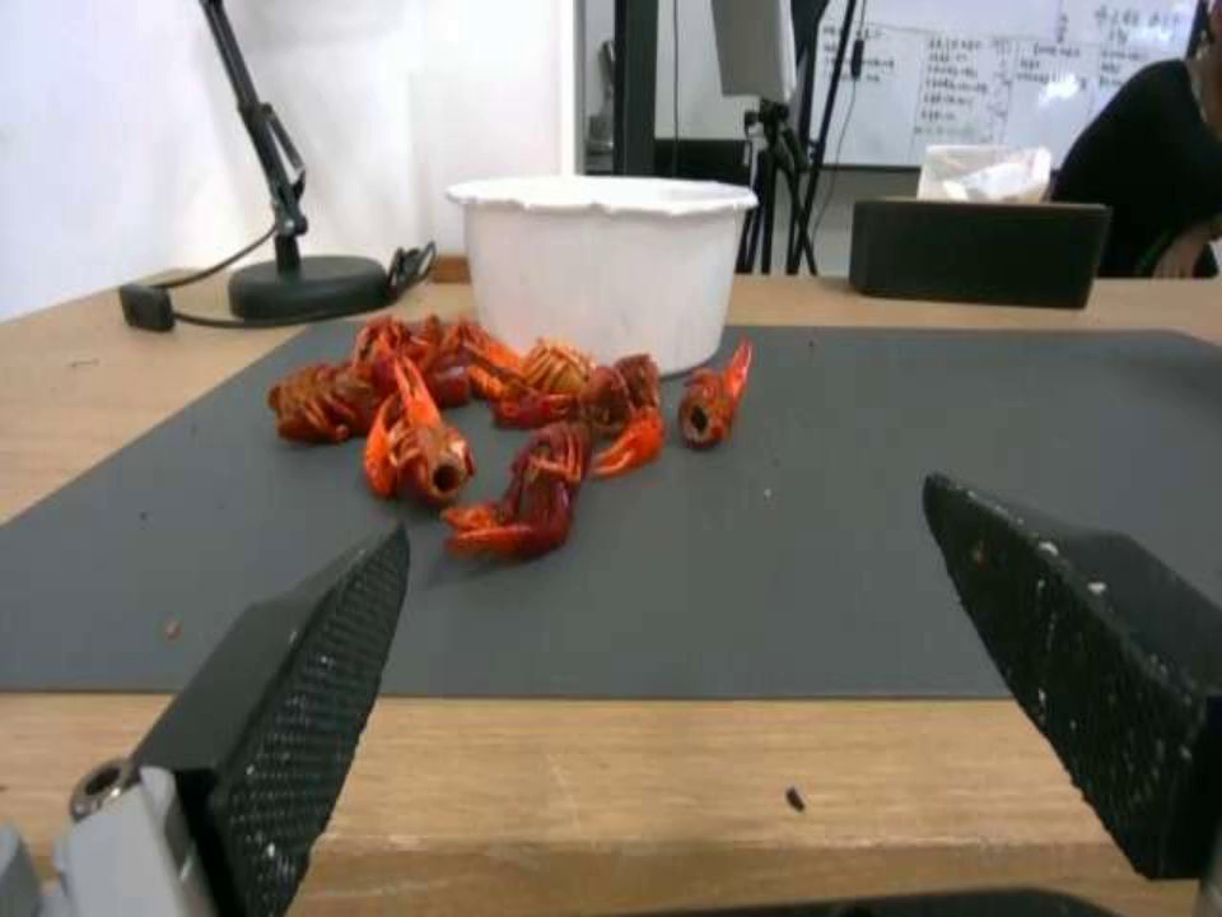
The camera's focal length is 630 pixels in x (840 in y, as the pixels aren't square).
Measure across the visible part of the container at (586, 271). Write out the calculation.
True size ~ 17.9 cm
Edge pixels: (470, 264), (731, 281)
Size in pixels = sqrt((731 - 470)**2 + (281 - 264)**2) = 262 px
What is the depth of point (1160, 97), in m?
1.493
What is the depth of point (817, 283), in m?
0.729
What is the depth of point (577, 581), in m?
0.239
